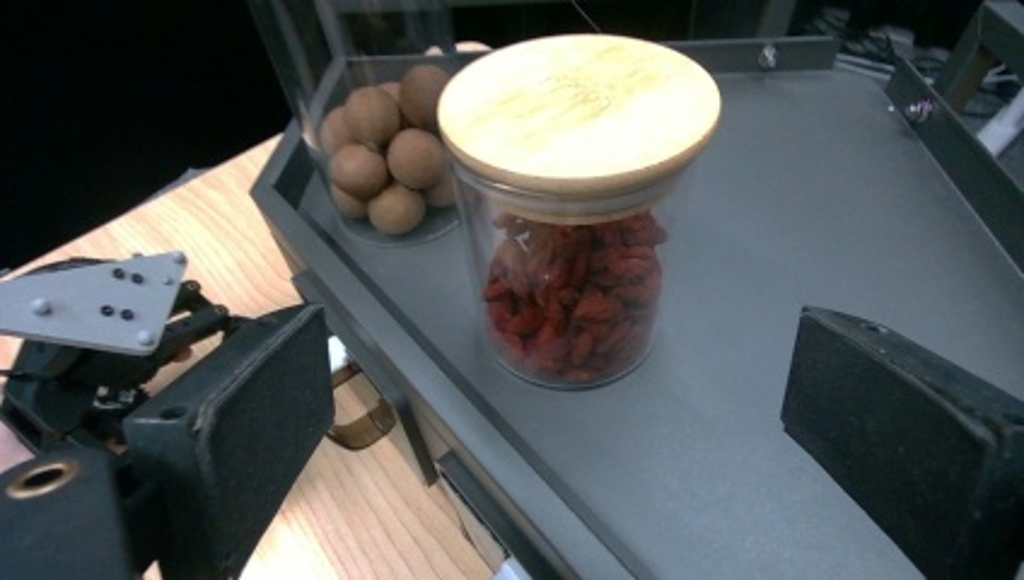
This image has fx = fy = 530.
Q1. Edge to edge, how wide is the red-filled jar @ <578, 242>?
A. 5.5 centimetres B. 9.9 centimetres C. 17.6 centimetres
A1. A

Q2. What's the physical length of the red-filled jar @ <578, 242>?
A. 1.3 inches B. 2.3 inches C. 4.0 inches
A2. C

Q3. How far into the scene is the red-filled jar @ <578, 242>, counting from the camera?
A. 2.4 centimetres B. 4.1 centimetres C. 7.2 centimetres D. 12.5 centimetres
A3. D

